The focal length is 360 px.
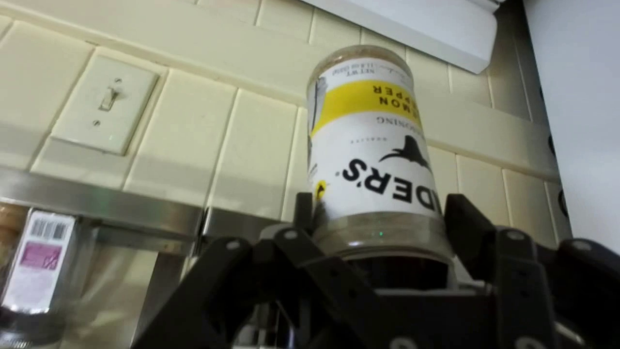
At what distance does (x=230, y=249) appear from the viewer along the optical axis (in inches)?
4.37

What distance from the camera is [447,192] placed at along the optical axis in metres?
0.50

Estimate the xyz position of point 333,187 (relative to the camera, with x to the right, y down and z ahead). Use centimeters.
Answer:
(1.0, 0.5, 15.9)

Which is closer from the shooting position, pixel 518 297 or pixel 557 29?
pixel 518 297

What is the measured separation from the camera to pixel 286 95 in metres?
0.46

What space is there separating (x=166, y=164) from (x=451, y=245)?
31.8cm

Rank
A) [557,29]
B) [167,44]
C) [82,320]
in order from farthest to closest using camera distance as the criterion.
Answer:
[557,29]
[167,44]
[82,320]

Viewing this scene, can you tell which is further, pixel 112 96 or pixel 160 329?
pixel 112 96

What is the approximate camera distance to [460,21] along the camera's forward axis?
593 millimetres

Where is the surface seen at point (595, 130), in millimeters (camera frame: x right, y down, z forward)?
(380, -61, 477)

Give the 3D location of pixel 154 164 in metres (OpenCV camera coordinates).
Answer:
(-0.167, -0.012, 0.378)

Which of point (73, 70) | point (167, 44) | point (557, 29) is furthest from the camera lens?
point (557, 29)

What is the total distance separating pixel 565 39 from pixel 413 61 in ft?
0.74

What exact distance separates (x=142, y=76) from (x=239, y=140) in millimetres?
132

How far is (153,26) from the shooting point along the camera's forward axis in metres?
0.43

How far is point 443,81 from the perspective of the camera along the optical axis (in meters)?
0.60

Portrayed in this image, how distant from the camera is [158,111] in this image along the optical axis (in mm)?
403

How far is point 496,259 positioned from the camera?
105mm

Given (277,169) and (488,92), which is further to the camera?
(488,92)

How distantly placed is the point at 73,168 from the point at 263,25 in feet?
1.01

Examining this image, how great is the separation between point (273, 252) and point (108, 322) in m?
0.27

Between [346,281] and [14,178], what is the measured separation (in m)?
0.32

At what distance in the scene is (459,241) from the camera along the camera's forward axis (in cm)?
14.8
